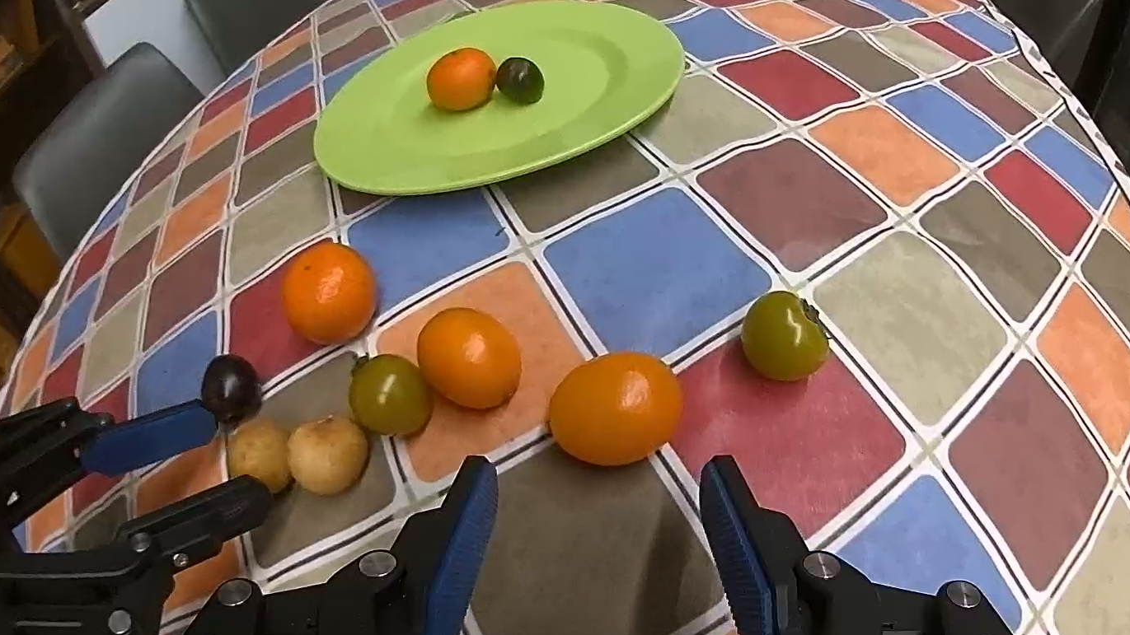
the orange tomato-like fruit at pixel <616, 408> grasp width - 0.037 m.
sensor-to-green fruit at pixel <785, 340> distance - 0.145 m.
